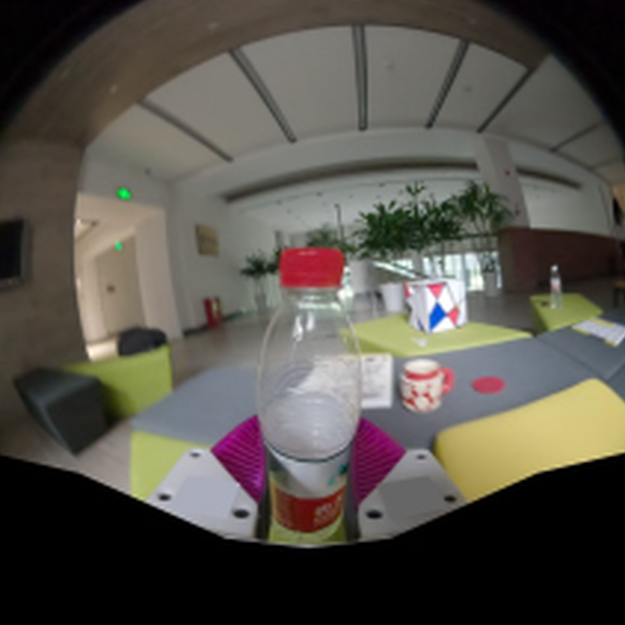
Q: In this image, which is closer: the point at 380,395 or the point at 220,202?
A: The point at 380,395
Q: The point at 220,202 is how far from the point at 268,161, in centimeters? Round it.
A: Approx. 225 centimeters
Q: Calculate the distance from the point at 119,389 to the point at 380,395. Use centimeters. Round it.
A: Approx. 161 centimeters
